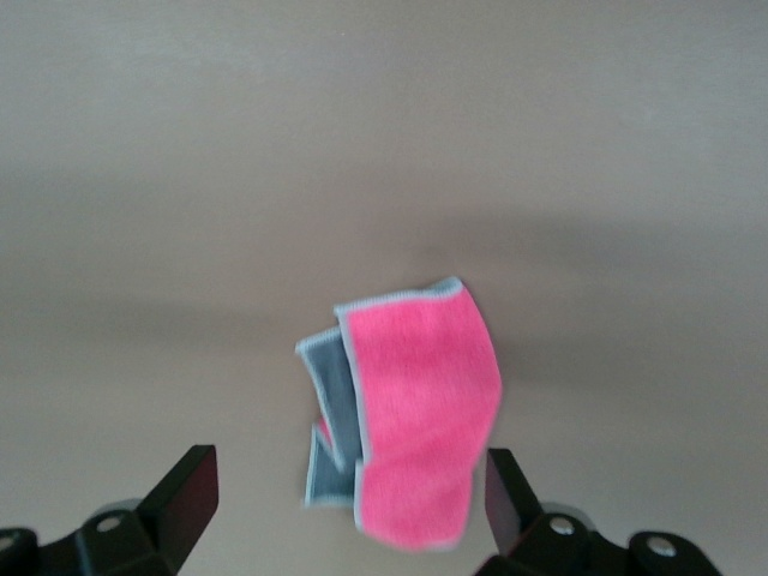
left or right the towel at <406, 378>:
right
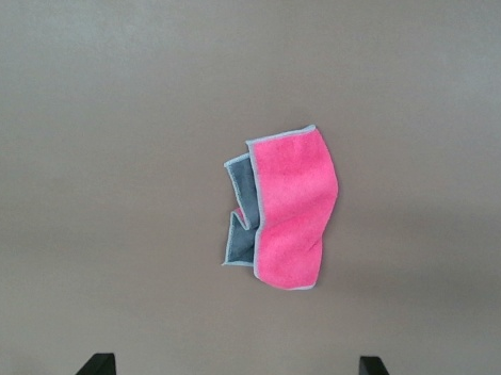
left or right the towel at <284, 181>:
right
